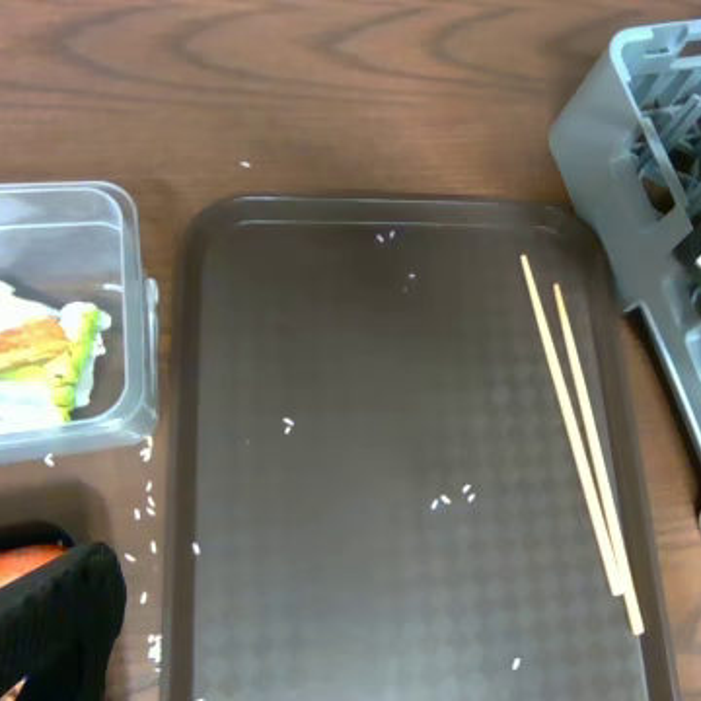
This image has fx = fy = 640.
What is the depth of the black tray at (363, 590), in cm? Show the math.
Physical size ≈ 29.8 cm
Edge pixels: (176, 448), (633, 448)
Size in pixels = 633 − 176 = 457 px
Distance = focal length × physical size / size in pixels = 640 × 29.8 / 457 = 41.7 cm
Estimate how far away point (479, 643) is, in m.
0.383
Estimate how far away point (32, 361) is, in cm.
33.9
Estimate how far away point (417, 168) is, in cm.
47.9
